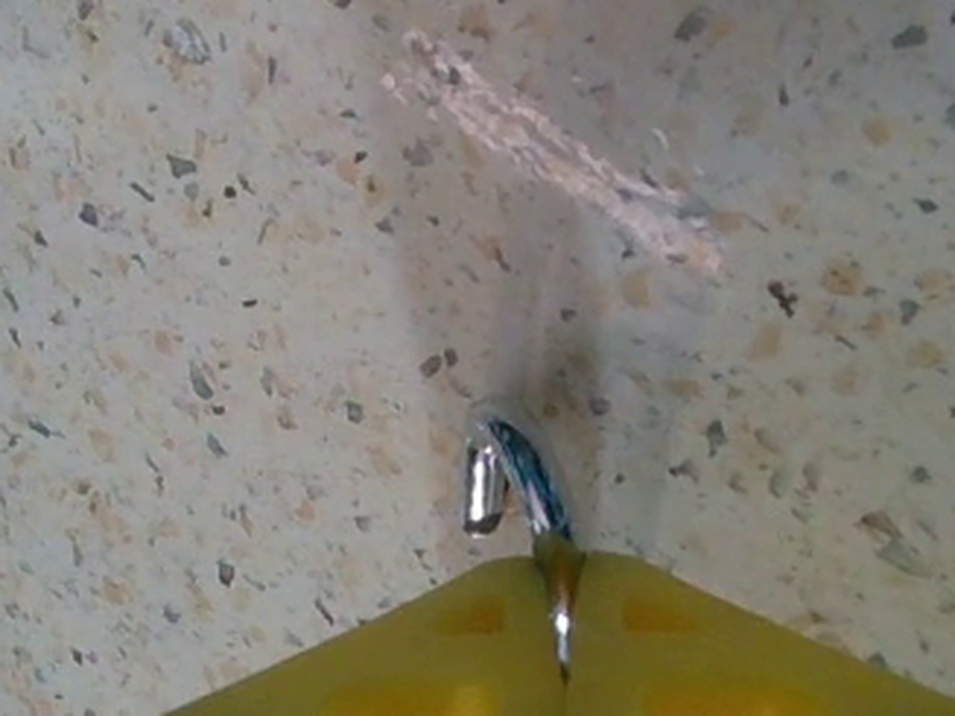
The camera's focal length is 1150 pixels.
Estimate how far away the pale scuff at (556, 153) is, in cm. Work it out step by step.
Actual size ≈ 3.3 cm
Edge pixels: (406, 61), (719, 254)
Apparent size = √((719 - 406)² + (254 - 61)²) = 368 px
Distance = focal length × actual size / apparent size = 1150 × 3.3 / 368 = 10.3 cm
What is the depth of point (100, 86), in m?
0.12
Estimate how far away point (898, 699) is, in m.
0.07
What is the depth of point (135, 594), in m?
0.15
